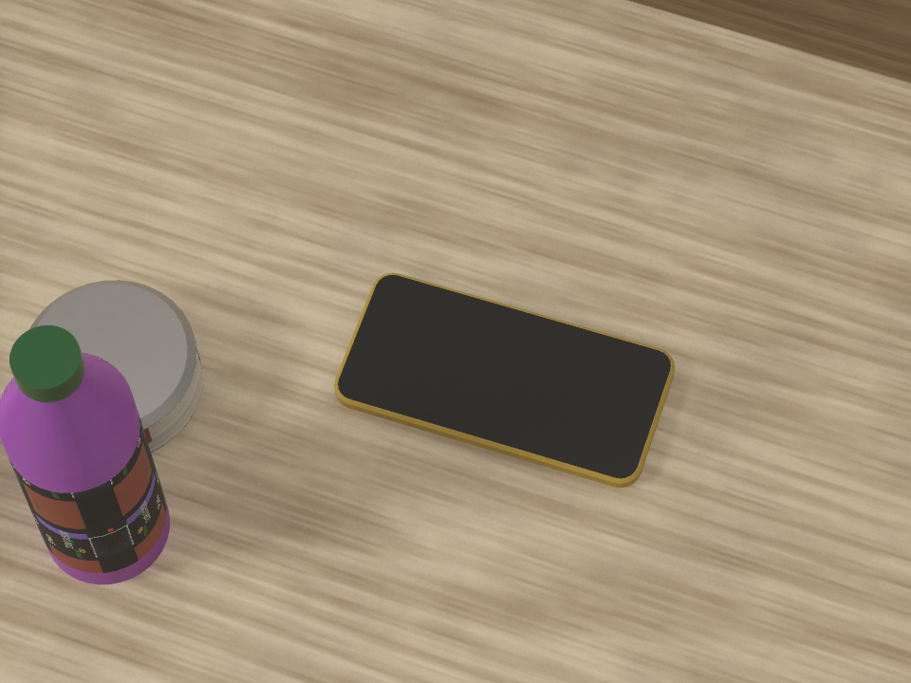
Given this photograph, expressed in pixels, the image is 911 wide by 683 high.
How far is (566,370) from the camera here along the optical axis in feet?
4.41

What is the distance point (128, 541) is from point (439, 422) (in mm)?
163

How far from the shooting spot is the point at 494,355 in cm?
134.7

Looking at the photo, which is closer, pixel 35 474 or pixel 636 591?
pixel 35 474

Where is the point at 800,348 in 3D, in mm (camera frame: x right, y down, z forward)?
(169, 3, 1353)

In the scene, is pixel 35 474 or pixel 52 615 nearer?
pixel 35 474

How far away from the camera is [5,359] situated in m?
1.36

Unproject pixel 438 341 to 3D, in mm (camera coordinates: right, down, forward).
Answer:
(-8, 0, 1352)

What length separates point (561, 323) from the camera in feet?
4.44

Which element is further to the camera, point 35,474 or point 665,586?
point 665,586

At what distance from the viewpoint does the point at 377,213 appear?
1394 millimetres

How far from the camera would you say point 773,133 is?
140.8cm

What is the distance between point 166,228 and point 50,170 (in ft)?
0.23

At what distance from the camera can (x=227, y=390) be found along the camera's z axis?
1.35 m

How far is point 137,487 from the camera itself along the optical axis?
124.2 cm

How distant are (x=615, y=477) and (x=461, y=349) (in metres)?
0.10

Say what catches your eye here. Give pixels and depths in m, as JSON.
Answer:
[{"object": "phone", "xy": [506, 379], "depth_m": 1.341}]

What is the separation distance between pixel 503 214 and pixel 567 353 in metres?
0.09
